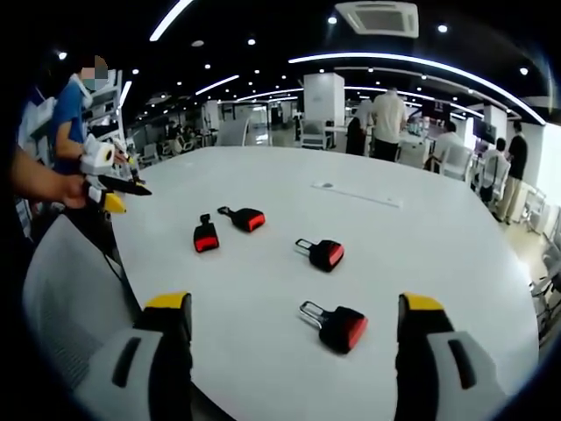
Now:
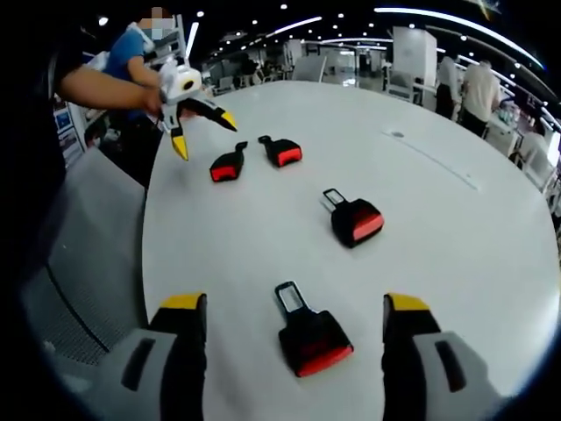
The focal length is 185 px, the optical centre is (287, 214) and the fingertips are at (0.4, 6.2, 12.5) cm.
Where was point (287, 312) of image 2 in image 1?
[316, 318]
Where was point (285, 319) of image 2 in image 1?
[316, 324]
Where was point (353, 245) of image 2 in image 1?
[330, 270]
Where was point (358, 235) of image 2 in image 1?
[332, 261]
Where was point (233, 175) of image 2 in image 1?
[216, 244]
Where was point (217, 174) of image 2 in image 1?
[201, 244]
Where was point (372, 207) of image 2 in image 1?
[334, 242]
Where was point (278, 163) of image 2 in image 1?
[248, 229]
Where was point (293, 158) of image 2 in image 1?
[259, 223]
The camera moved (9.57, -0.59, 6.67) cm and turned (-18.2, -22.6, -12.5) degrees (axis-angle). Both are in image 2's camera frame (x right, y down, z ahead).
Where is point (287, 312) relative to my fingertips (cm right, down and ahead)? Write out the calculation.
Same point in image 1: (316, 318)
Lens distortion: large, but it has little effect on this depth
Without the rotation = (316, 318) rotated by (18.2, 22.6, 12.5) degrees = (372, 269)
Shift in x = 372 − 287 = 85 px
Pixels from centre = 372 − 287 = 85 px
Depth = (focal length × move right − pixels from centre × move ahead) ÷ shift = (185 × 9.57 − 85 × 6.67) ÷ 85 = (1770.45 − 566.95) ÷ 85 = 1203.5 ÷ 85 = 14.2 cm
Right of the camera ≈ -0.1 cm
Down from the camera ≈ 8.4 cm
Offset = (right, down, depth) − fingertips = (-0.1, 8.4, 14.2) − (0.4, 6.2, 12.5) = (-0.5, 2.2, 1.7) cm
Between the fingers? no
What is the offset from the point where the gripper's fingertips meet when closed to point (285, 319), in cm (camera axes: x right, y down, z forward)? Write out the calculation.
Same point in image 1: (316, 324)
Lens distortion: large, but it has little effect on this depth
Without the rotation = (316, 324) rotated by (18.2, 22.6, 12.5) degrees = (370, 274)
Shift in x = 370 − 285 = 85 px
Pixels from centre = 370 − 287 = 83 px
Depth = (focal length × move right − pixels from centre × move ahead) ÷ shift = (185 × 9.57 − 83 × 6.67) ÷ 85 = (1770.45 − 553.61) ÷ 85 = 1216.84 ÷ 85 = 14.3 cm
Right of the camera ≈ -0.2 cm
Down from the camera ≈ 9.2 cm
Offset = (right, down, depth) − fingertips = (-0.2, 9.2, 14.3) − (0.4, 6.2, 12.5) = (-0.6, 3.0, 1.8) cm
Between the fingers? no
